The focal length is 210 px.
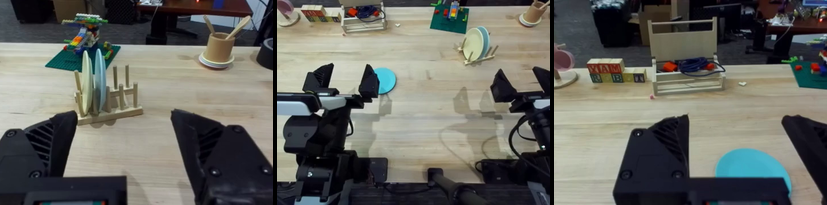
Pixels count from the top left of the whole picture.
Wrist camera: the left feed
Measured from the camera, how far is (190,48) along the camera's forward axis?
0.627 meters

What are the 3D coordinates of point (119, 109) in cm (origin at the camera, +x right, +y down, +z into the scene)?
(-3.2, 1.2, 39.7)

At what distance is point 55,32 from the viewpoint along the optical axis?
9.355 feet

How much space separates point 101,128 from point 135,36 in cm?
257.4

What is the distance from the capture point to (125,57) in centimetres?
58.1

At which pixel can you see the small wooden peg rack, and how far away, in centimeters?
(109, 105), 38.4 centimeters

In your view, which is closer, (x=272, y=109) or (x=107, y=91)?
(x=107, y=91)

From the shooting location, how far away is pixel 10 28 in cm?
295.1

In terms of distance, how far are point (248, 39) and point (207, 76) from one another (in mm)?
2666

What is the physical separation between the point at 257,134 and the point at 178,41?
2390 millimetres

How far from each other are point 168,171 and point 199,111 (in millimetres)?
155

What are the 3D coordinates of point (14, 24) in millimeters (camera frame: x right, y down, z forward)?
(-1876, -1206, 3066)

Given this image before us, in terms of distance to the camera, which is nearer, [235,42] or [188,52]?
[188,52]

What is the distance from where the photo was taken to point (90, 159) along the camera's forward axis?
328 millimetres

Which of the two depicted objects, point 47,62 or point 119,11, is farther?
point 119,11

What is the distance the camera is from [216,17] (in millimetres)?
3004

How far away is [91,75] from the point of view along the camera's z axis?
32.9 cm

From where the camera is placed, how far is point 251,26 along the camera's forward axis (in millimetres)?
2939
